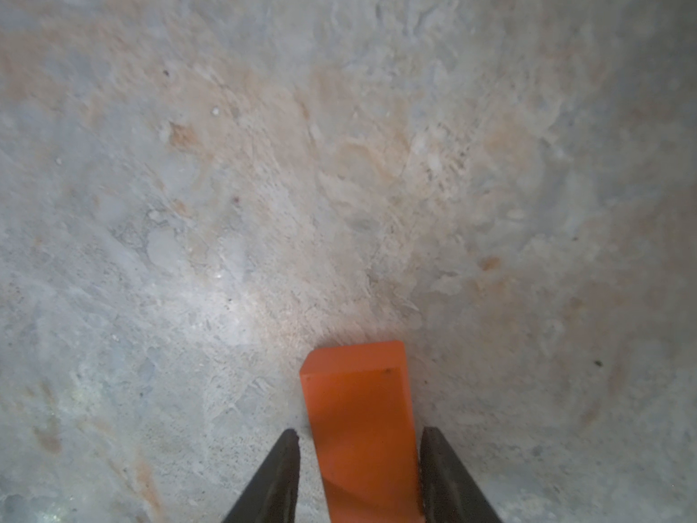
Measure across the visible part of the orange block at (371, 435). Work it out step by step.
Actual size ≈ 2.9 cm
Endpoints: (314, 442), (414, 430)
Size in pixels = √((414 - 314)² + (442 - 430)²) = 101 px
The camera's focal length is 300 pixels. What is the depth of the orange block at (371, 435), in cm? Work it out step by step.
Depth = focal length × actual size / size in pixels = 300 × 2.9 / 101 = 8.6 cm
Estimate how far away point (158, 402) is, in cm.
11.0
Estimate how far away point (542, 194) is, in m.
0.082
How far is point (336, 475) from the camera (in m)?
0.089
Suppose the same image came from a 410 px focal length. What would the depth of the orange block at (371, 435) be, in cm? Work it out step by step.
Depth = focal length × actual size / size in pixels = 410 × 2.9 / 101 = 11.8 cm
